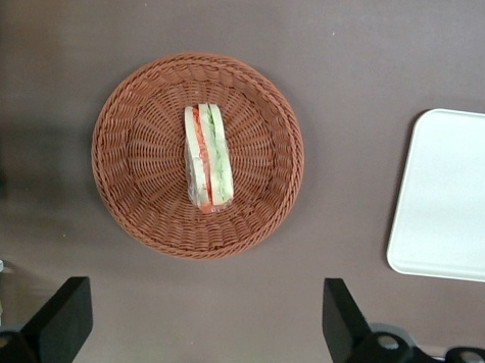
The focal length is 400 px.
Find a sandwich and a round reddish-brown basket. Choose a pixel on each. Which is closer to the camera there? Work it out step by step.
Sandwich: at (207, 159), depth ~ 50.7 cm
Round reddish-brown basket: at (136, 203), depth ~ 58.9 cm
Compare the depths: 50.7 < 58.9
Answer: sandwich
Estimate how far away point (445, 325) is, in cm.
66.1
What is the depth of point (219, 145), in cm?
52.0
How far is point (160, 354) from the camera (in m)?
0.679
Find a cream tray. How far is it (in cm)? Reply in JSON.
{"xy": [482, 203], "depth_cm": 61.0}
